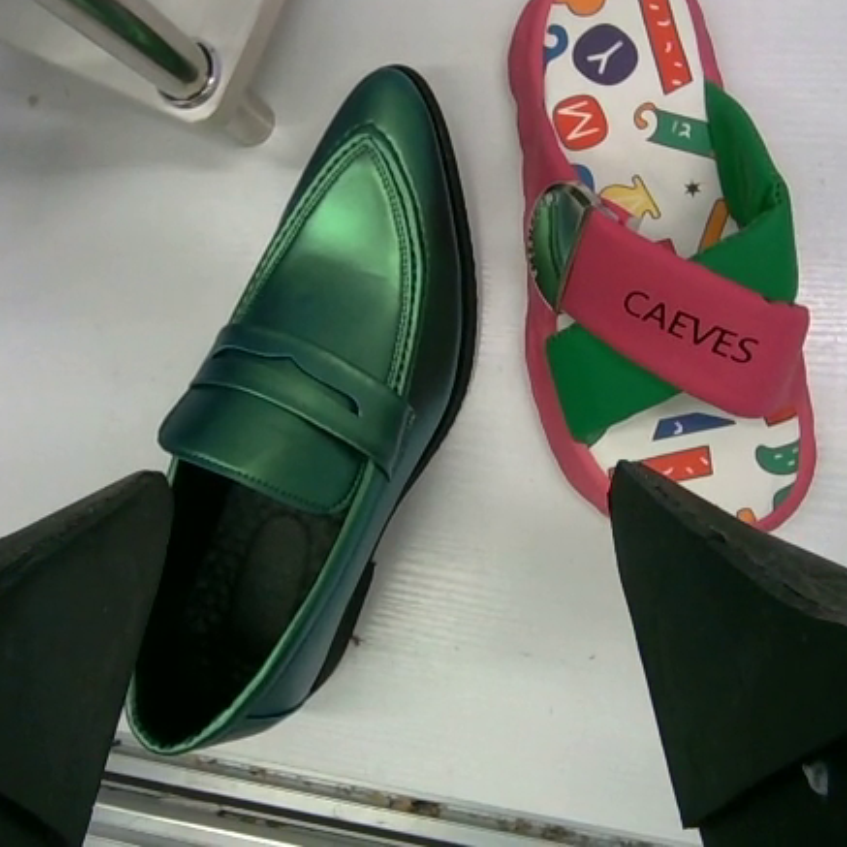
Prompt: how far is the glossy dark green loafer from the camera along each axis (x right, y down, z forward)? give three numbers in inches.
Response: (-1.5, 0.3, 11.8)

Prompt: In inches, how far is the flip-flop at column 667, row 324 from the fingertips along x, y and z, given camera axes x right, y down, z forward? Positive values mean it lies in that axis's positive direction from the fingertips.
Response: (3.7, -1.6, 4.5)

